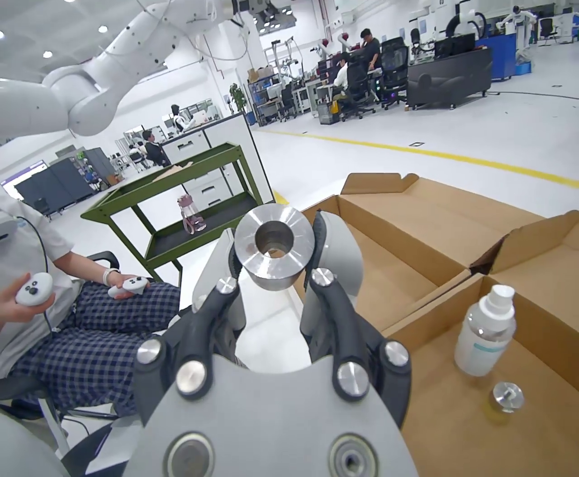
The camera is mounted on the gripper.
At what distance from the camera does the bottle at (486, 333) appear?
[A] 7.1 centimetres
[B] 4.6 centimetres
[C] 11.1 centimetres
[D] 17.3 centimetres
[D]
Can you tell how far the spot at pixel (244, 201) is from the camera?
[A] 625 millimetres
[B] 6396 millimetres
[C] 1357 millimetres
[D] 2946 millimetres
[C]
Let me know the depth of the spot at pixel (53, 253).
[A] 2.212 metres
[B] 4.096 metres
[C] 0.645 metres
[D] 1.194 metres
[C]
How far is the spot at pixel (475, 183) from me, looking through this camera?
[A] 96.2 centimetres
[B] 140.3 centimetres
[B]
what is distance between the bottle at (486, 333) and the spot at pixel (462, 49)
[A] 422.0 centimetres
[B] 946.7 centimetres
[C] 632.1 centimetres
[A]
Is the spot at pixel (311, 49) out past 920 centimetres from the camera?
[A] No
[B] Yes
[A]
